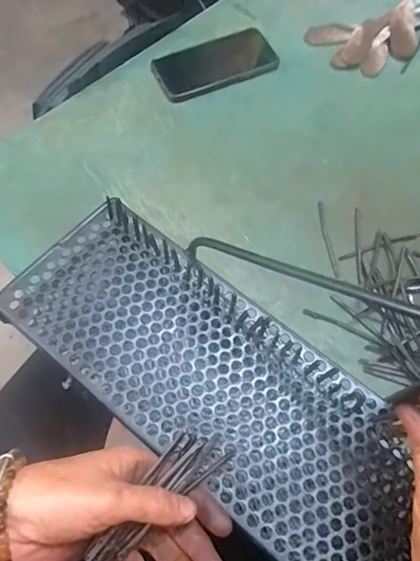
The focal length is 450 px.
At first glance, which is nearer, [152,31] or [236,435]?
[236,435]

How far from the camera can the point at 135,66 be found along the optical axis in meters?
0.609

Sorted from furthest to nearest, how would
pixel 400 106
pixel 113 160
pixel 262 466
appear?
1. pixel 400 106
2. pixel 113 160
3. pixel 262 466

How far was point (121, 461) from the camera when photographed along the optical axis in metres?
0.284

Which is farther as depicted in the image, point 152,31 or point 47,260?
point 152,31

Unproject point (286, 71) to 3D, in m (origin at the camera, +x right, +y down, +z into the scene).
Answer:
(0.105, -0.286, 0.613)

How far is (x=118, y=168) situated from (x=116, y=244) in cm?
17.6

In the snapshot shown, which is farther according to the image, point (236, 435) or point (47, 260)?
point (47, 260)

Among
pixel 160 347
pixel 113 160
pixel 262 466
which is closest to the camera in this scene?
pixel 262 466

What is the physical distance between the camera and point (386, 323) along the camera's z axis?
1.504 feet

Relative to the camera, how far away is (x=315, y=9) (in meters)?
0.670

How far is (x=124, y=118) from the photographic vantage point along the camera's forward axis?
1.902 feet

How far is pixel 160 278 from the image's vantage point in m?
0.387

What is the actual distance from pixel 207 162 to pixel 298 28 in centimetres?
27.9

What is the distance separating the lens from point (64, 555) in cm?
27.0

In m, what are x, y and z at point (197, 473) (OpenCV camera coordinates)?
(-0.008, 0.130, 0.300)

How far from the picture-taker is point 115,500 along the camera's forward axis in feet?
0.851

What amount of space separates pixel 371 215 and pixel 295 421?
286 millimetres

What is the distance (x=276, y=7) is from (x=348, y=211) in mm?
379

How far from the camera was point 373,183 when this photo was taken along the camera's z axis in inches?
21.11

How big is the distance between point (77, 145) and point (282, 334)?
0.358 m

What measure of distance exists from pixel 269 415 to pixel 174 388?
7.6 centimetres

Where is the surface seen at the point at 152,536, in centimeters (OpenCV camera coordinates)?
(-3.8, 16.7, 29.1)
